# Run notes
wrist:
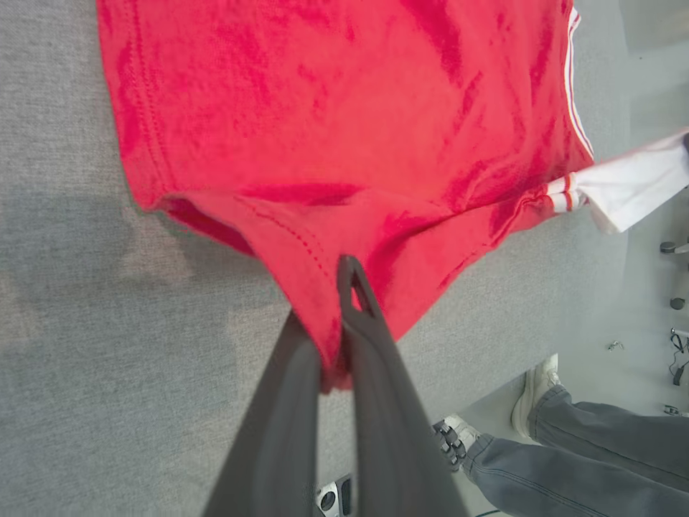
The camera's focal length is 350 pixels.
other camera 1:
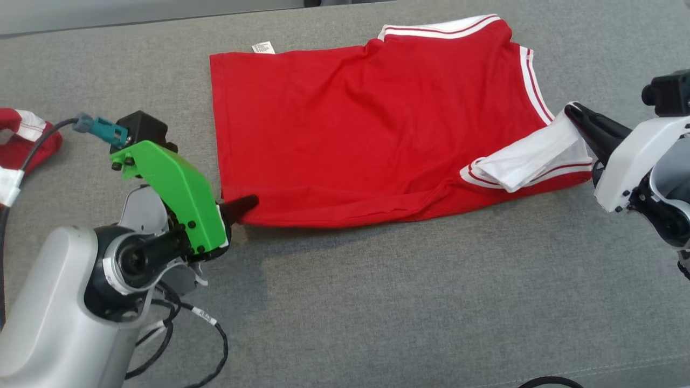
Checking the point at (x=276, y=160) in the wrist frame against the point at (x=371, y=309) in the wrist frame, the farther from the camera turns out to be the point at (x=276, y=160) in the wrist frame.
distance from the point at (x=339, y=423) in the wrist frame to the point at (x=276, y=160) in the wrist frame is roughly 17.9 cm
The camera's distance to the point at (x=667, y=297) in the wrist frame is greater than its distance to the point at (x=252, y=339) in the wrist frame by 178.2 cm.
